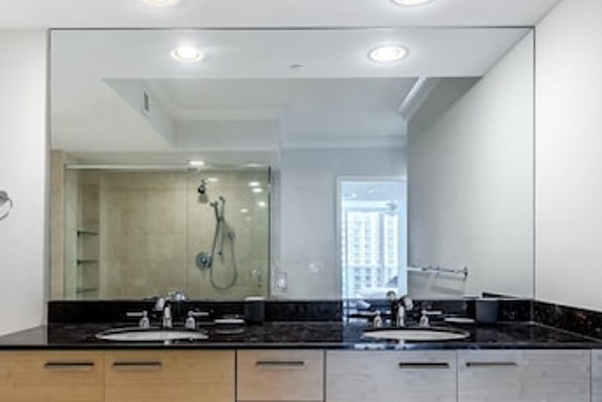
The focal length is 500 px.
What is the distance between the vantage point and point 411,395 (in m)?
1.60

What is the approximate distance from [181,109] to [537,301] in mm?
1814

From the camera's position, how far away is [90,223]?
2.26 meters

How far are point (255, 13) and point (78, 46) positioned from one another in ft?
2.71

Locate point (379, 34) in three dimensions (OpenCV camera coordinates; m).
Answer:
(0.34, -0.71, 2.32)

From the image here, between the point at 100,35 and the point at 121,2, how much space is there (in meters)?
0.31

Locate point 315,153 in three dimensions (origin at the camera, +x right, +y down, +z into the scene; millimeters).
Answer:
(61, -214, 2439)

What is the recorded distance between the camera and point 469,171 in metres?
2.47

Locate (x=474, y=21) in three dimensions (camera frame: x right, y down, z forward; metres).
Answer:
(0.73, -0.74, 2.27)

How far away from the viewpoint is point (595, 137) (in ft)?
6.00

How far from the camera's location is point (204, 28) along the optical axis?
2.28m

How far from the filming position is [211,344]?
1.61m

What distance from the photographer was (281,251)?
233 centimetres

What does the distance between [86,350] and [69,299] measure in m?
0.66

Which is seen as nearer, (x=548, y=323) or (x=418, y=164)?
(x=548, y=323)

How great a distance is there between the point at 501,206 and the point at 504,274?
319 millimetres

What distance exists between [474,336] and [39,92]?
211cm

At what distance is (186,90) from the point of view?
7.73 ft

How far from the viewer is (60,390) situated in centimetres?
157

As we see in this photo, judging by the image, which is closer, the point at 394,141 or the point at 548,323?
the point at 548,323
